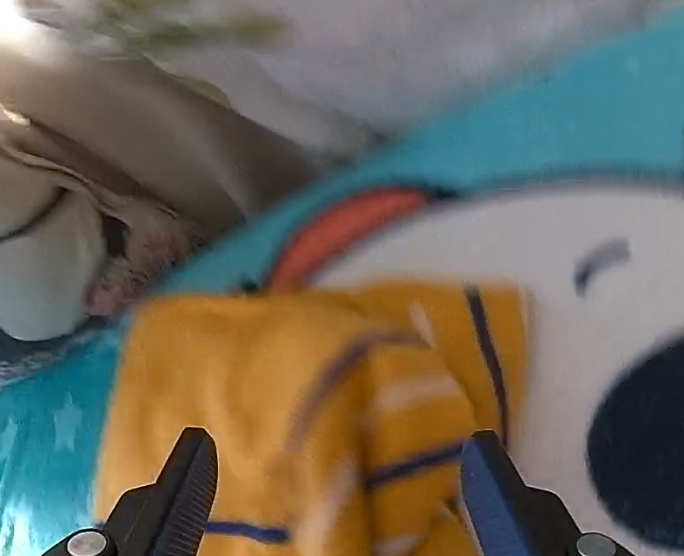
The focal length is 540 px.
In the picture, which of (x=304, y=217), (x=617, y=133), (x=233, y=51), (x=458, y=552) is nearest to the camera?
(x=458, y=552)

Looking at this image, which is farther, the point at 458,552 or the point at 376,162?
the point at 376,162

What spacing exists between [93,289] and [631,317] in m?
0.358

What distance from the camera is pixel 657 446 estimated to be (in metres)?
0.157

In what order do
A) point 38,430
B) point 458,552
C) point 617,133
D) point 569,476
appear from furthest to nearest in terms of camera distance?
point 38,430, point 617,133, point 569,476, point 458,552

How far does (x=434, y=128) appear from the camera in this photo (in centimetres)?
29.1

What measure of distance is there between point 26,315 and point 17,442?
192 millimetres

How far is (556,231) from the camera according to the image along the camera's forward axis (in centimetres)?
21.8

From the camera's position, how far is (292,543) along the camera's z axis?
153 millimetres

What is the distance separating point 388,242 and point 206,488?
0.187 meters

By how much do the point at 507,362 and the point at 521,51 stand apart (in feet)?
0.561

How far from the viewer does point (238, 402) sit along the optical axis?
193mm

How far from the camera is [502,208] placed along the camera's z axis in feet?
0.790

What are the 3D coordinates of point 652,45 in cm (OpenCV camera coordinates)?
(15.4, -11.7, 21.7)

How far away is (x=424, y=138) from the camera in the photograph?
292 mm

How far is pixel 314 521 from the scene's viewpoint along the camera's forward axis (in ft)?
0.496

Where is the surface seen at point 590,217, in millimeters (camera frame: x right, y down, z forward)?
(106, -26, 211)

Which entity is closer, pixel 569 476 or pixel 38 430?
pixel 569 476

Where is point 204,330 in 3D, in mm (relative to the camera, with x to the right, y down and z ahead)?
(-62, 24, 236)

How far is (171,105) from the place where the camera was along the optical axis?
341mm

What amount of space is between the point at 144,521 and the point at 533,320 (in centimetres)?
17.1

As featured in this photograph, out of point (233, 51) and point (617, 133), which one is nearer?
point (617, 133)

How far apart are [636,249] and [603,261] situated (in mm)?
15
